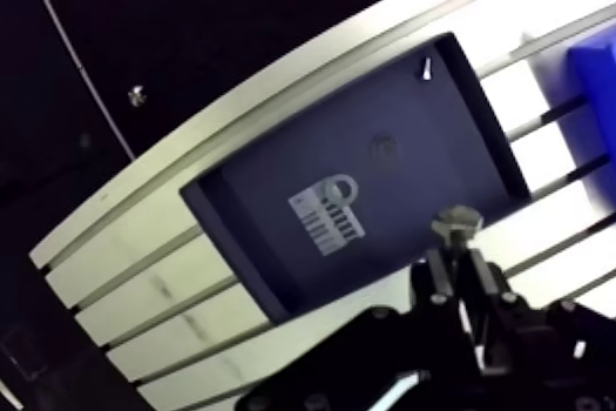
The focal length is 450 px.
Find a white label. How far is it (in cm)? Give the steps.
Location: (329, 211)
Edge pixels: (316, 182), (349, 241)
Size in pixels = √((349 − 316)² + (241 − 182)²) = 68 px
Real size ≈ 4.9 cm
Depth = focal length × real size ÷ size in pixels = 450 × 4.9 ÷ 68 = 32.4 cm
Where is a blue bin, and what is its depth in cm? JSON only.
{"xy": [613, 105], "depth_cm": 25.1}
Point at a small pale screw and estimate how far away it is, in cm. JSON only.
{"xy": [427, 67], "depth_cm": 27.8}
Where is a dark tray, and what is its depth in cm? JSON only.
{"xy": [384, 128], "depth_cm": 29.7}
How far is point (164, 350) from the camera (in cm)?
37.9
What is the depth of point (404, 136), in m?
0.30
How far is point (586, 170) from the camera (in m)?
0.32
